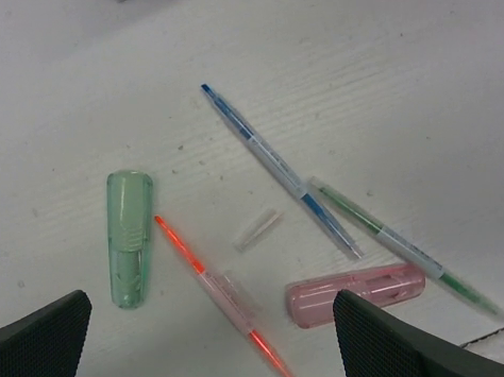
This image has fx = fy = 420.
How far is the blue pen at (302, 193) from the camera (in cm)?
26.3
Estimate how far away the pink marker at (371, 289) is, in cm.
26.7
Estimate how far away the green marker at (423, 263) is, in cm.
27.4
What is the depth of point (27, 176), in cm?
26.2
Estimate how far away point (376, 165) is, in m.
0.262
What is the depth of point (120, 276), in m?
0.254
